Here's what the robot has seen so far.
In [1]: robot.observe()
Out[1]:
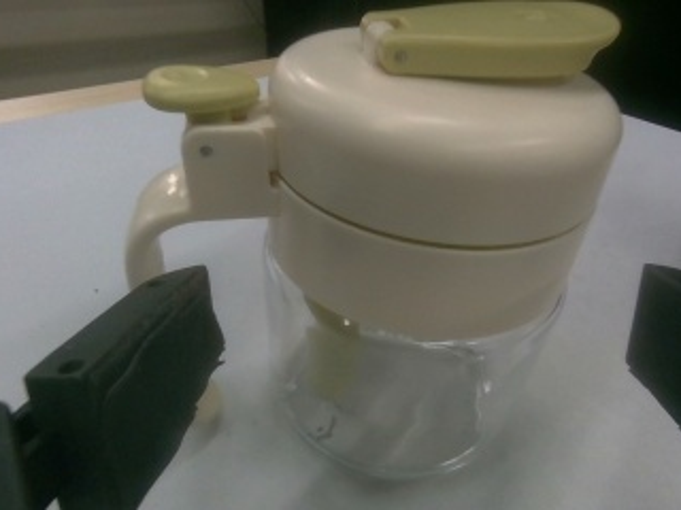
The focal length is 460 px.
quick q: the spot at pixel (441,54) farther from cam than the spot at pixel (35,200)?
Nope.
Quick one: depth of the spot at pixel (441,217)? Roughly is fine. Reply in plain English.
The spot at pixel (441,217) has a depth from the camera of 3 inches.
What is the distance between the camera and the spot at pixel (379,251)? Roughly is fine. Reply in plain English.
The spot at pixel (379,251) is at a depth of 4 inches.
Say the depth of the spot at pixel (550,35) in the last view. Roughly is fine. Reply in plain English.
The distance between the lens and the spot at pixel (550,35) in the last view is 4 inches.
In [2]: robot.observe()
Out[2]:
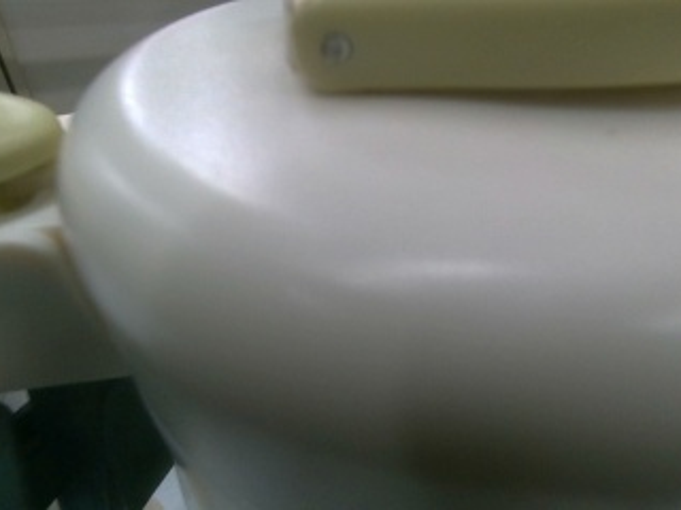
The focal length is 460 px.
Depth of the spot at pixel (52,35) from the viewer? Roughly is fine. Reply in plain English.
The camera's distance to the spot at pixel (52,35) comes out to 48 inches.
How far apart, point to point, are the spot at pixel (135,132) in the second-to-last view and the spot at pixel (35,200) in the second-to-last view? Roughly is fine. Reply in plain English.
Taking depth into account, the spot at pixel (135,132) in the second-to-last view and the spot at pixel (35,200) in the second-to-last view are 4 inches apart.
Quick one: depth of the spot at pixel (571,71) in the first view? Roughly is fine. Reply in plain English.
Relative to the camera, the spot at pixel (571,71) in the first view sits at a depth of 4 inches.
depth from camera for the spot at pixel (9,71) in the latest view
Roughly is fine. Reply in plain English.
The distance between the lens and the spot at pixel (9,71) in the latest view is 47 inches.
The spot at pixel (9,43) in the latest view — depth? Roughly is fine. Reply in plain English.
Along the camera's viewing axis, the spot at pixel (9,43) in the latest view is 47 inches out.
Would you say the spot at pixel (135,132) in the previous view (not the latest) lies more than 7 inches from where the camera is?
Yep.
